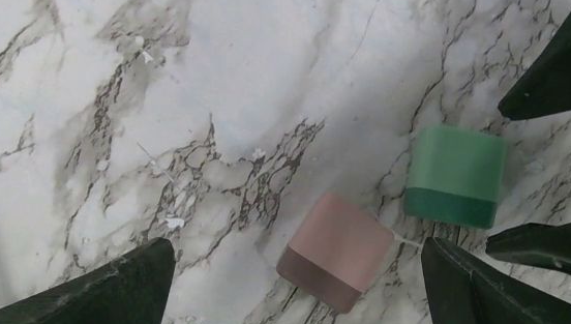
The camera is separated from the green plug seen at <455, 175> by 8.0 inches.
The pink plug seen at <336, 266> sits 8.0 inches from the camera.
From where the picture was taken, the spot at <172, 255> is about 5.9 inches away.
The estimated depth of the spot at <322, 305> from the camera is 9.0 inches.
